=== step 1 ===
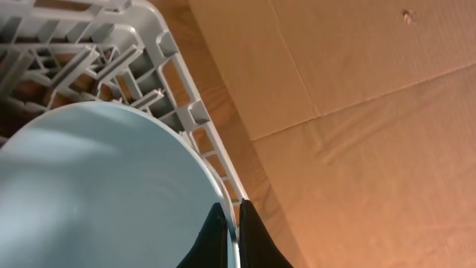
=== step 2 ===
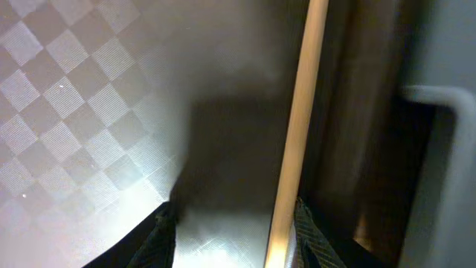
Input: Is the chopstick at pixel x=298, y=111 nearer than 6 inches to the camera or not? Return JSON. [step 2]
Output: {"result": true}
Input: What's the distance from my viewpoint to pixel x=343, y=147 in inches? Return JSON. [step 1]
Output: {"result_in": 19.8}
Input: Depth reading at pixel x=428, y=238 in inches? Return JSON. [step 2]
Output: {"result_in": 3.5}
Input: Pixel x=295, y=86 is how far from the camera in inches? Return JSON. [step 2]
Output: {"result_in": 3.7}
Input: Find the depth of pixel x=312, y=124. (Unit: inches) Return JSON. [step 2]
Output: {"result_in": 3.6}
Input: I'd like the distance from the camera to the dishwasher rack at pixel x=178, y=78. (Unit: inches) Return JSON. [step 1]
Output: {"result_in": 12.6}
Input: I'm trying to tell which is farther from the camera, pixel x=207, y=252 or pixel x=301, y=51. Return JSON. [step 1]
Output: {"result": "pixel x=301, y=51"}
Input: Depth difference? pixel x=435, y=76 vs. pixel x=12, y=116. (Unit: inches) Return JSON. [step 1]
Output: {"result_in": 6.9}
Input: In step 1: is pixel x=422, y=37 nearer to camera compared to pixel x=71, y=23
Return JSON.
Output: {"result": false}
